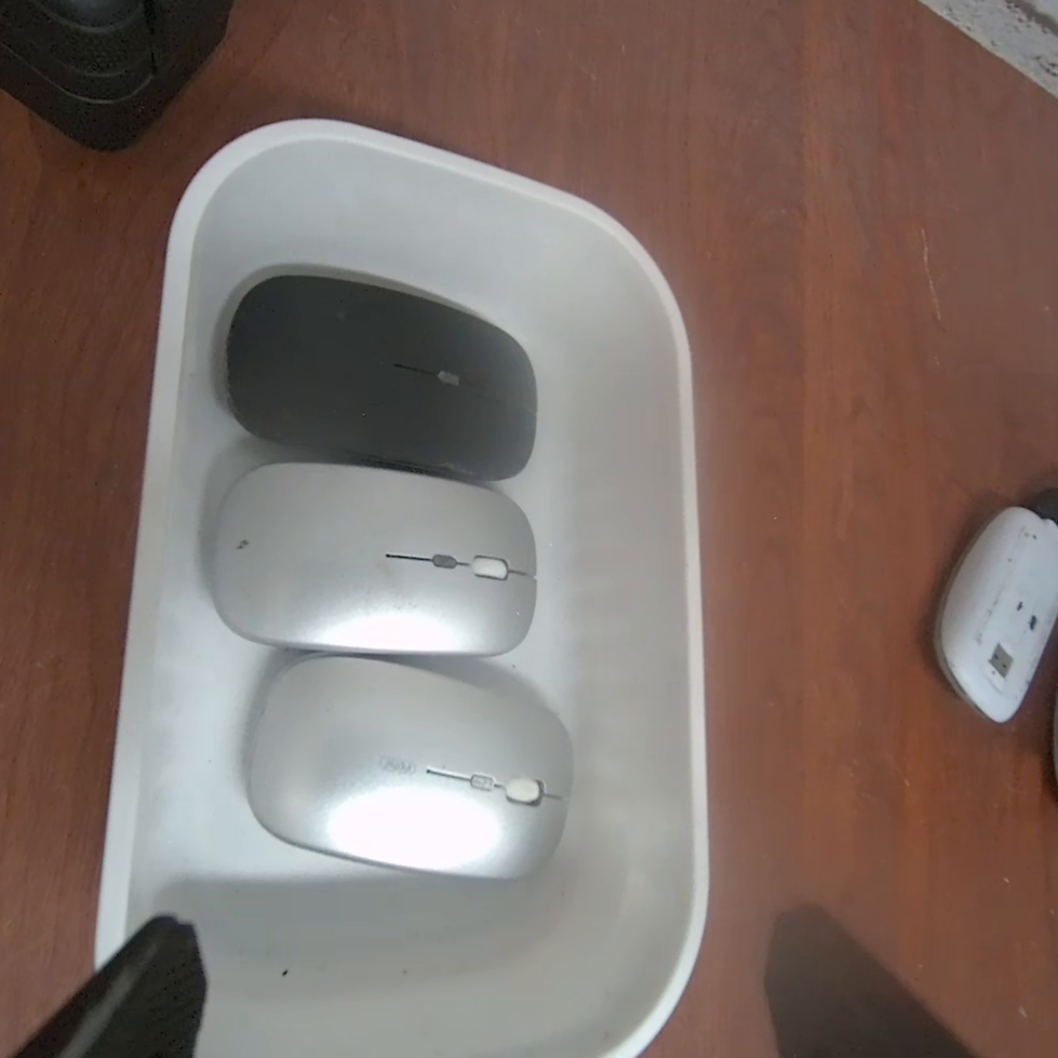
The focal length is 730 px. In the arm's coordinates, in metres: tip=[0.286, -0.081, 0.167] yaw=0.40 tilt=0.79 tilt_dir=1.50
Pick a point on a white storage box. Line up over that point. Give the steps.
White storage box: at (411, 1004)
Going straight down, the gripper lands at: (305, 800)
Gap right in the image ≈ 0.034 m
Gap up in the image ≈ -0.056 m
Image right, in the arm's axes = (cos(yaw), sin(yaw)) = (cos(0.40), sin(0.40)) = (0.921, 0.389)
Image up, in the arm's axes = (-sin(yaw), cos(yaw)) = (-0.389, 0.921)
Move = gap right × image right + gap up × image up = 0.034 × (0.921, 0.389) + (-0.056) × (-0.389, 0.921) = (0.053, -0.038) m
Target = tip + move = (0.286, -0.081) + (0.053, -0.038) = (0.339, -0.119) m
Length of the move = √(0.053² + (-0.038)²) = 0.065 m
Already lined up (within 0.02 m)? 0.065 ≥ 0.02, so no
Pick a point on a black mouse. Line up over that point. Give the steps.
Black mouse: at (374, 374)
Going straight down, the gripper lands at: (305, 800)
Gap right in the image ≈ 0.015 m
Gap up in the image ≈ 0.125 m
Image right, in the arm's axes = (cos(yaw), sin(yaw)) = (cos(0.40), sin(0.40)) = (0.921, 0.389)
Image up, in the arm's axes = (-sin(yaw), cos(yaw)) = (-0.389, 0.921)
Move = gap right × image right + gap up × image up = 0.015 × (0.921, 0.389) + 0.125 × (-0.389, 0.921) = (-0.035, 0.121) m
Target = tip + move = (0.286, -0.081) + (-0.035, 0.121) = (0.251, 0.040) m
Length of the move = √((-0.035)² + 0.121²) = 0.126 m
Already lined up (within 0.02 m)? 0.126 ≥ 0.02, so no
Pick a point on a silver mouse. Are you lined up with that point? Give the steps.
Silver mouse: at (403, 765)
Going straight down, the gripper lands at: (305, 800)
Gap right in the image ≈ 0.029 m
Gap up in the image ≈ 0.009 m
Image right, in the arm's axes = (cos(yaw), sin(yaw)) = (cos(0.40), sin(0.40)) = (0.921, 0.389)
Image up, in the arm's axes = (-sin(yaw), cos(yaw)) = (-0.389, 0.921)
Move = gap right × image right + gap up × image up = 0.029 × (0.921, 0.389) + 0.009 × (-0.389, 0.921) = (0.023, 0.020) m
Target = tip + move = (0.286, -0.081) + (0.023, 0.020) = (0.309, -0.061) m
Length of the move = √(0.023² + 0.020²) = 0.030 m
Lined up (within 0.02 m)? 0.030 ≥ 0.02, so no
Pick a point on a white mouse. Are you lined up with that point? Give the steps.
White mouse: at (1001, 603)
Going straight down, the gripper lands at: (305, 800)
Gap right in the image ≈ 0.337 m
Gap up in the image ≈ 0.068 m
Image right, in the arm's axes = (cos(yaw), sin(yaw)) = (cos(0.40), sin(0.40)) = (0.921, 0.389)
Image up, in the arm's axes = (-sin(yaw), cos(yaw)) = (-0.389, 0.921)
Move = gap right × image right + gap up × image up = 0.337 × (0.921, 0.389) + 0.068 × (-0.389, 0.921) = (0.284, 0.194) m
Target = tip + move = (0.286, -0.081) + (0.284, 0.194) = (0.570, 0.113) m
Length of the move = √(0.284² + 0.194²) = 0.344 m
Lined up (within 0.02 m)? 0.344 ≥ 0.02, so no
